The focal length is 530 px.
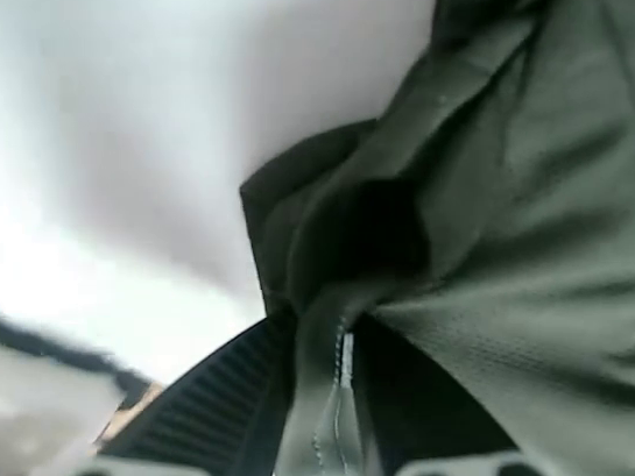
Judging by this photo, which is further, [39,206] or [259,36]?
[39,206]

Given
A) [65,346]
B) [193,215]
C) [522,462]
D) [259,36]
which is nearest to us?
[522,462]

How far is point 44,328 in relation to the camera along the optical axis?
5.85 inches

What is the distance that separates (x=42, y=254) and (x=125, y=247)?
23mm

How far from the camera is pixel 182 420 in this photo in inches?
3.57

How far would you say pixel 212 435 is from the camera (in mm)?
88

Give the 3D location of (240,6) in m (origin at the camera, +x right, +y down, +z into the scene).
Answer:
(-0.014, -0.041, 0.095)

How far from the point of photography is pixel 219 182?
115 mm

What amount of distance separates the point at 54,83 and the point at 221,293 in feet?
0.19

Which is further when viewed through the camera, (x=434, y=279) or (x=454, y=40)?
(x=434, y=279)

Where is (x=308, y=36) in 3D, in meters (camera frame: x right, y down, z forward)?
(-0.002, -0.037, 0.096)

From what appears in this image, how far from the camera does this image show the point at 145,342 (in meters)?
0.15

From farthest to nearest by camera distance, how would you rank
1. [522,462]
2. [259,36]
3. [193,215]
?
[193,215], [259,36], [522,462]

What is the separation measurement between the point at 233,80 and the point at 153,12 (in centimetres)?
1.8

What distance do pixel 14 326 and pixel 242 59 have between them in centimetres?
10.4

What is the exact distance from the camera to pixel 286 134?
107 mm

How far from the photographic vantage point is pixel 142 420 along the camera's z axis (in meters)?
0.09

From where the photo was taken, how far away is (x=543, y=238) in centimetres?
11.6

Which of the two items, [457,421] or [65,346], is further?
[65,346]

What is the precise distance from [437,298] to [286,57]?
64 millimetres

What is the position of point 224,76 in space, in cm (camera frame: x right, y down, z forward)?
(-1.8, -3.1, 10.3)

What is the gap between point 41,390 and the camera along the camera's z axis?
0.14 m
